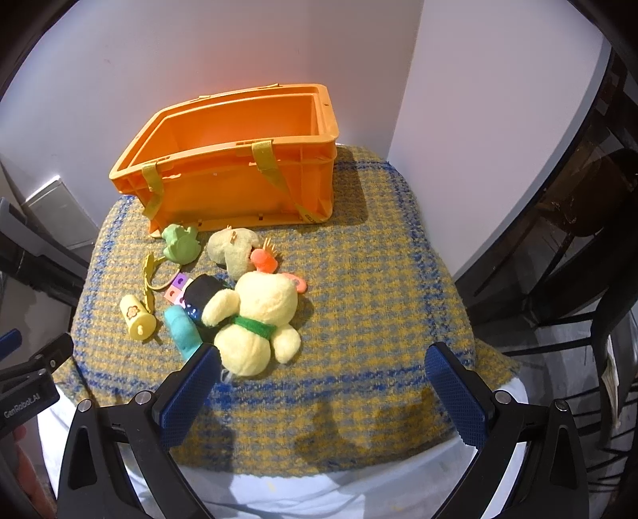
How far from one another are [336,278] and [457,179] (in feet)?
0.715

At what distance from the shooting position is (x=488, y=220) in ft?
0.858

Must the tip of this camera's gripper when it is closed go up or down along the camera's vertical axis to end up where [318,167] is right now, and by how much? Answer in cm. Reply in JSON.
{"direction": "up", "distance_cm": 14.9}

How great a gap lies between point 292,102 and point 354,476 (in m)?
0.491

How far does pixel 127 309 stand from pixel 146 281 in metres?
0.053

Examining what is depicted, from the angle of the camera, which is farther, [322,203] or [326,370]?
[322,203]

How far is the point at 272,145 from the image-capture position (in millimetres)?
209

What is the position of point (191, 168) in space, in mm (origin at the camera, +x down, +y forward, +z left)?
(-113, 223, 145)

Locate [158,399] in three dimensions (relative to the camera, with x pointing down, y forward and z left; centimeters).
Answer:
(4.4, 6.1, 5.6)

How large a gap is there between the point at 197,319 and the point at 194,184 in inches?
6.21

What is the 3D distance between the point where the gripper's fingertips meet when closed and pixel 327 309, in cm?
14.7

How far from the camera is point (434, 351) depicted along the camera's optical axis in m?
0.096

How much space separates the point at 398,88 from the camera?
348mm

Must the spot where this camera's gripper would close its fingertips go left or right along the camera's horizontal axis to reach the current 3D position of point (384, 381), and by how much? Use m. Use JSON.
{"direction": "right", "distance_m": 0.064}

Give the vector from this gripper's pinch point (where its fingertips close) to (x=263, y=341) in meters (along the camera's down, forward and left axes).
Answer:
(0.031, 0.095, 0.058)

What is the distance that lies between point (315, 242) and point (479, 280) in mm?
1316

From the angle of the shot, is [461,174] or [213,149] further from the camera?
[461,174]

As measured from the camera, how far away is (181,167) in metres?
0.219

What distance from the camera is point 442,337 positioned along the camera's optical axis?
257 millimetres

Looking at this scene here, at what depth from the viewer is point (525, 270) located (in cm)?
129.4

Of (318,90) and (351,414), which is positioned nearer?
(351,414)

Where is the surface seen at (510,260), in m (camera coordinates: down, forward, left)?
(-0.070, 1.314, -1.280)

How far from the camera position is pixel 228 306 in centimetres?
21.4

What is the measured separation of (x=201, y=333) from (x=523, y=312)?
167.6 centimetres

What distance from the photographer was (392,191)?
0.375 m
